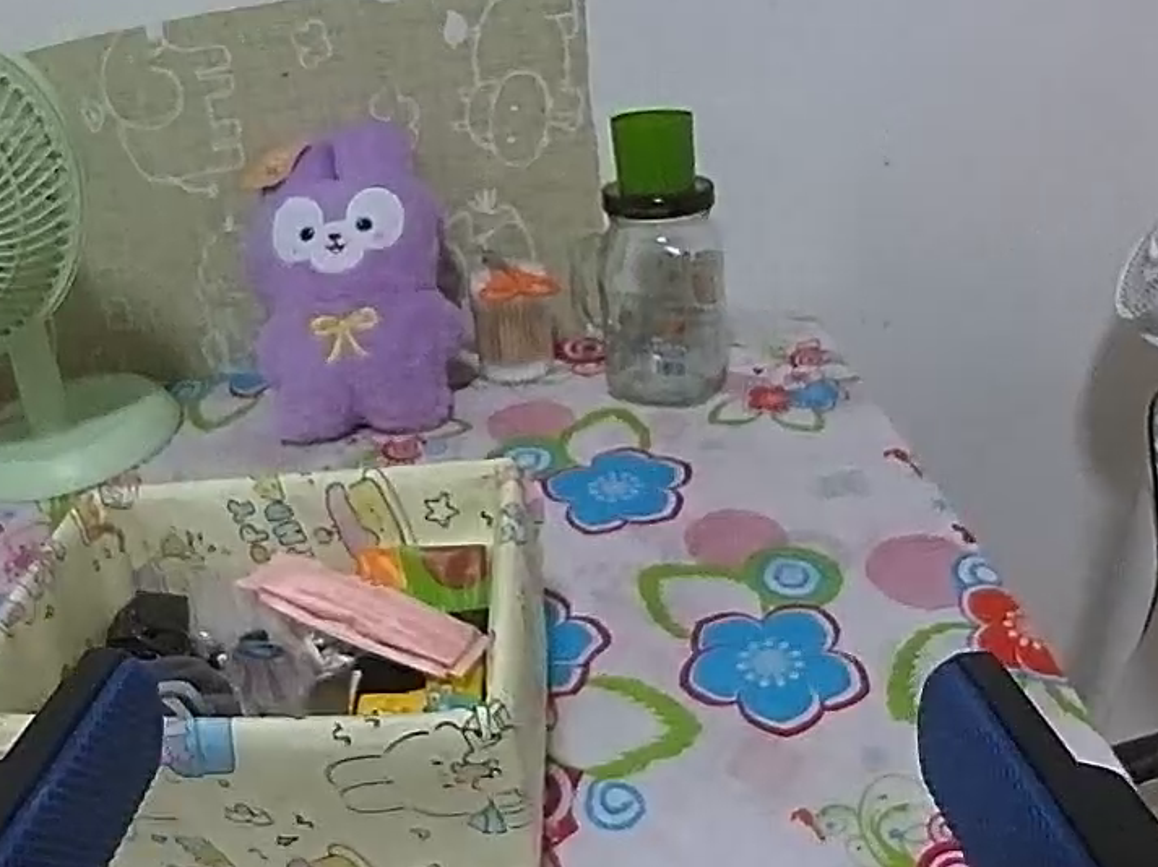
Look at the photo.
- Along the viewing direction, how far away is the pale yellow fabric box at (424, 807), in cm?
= 28.3
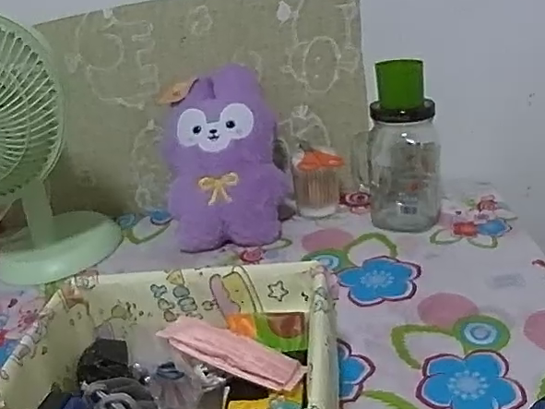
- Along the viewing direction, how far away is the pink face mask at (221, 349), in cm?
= 34.0
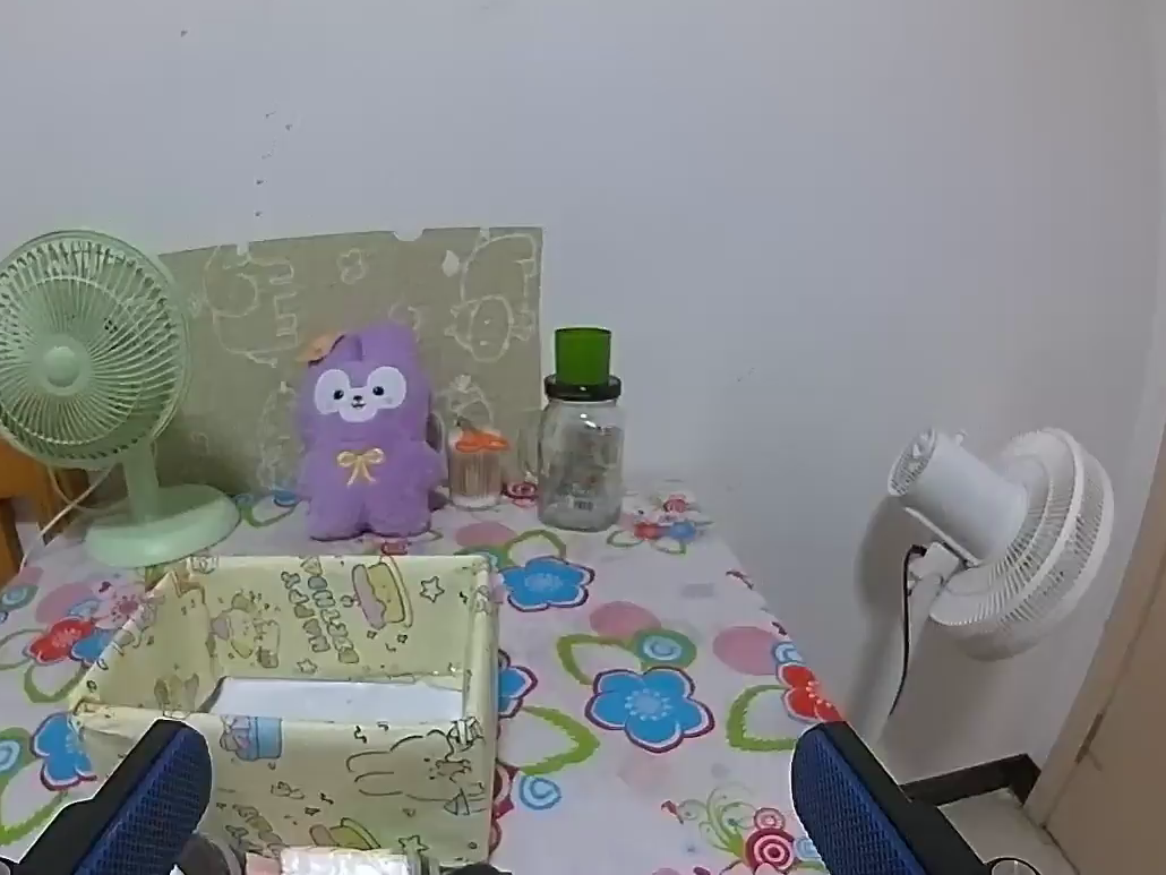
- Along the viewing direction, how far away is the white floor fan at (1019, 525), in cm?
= 61.6
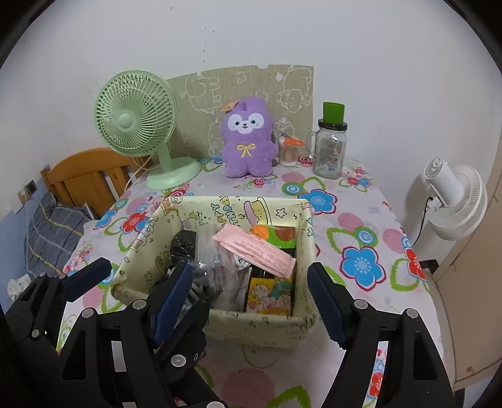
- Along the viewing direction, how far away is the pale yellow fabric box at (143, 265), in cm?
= 19.8
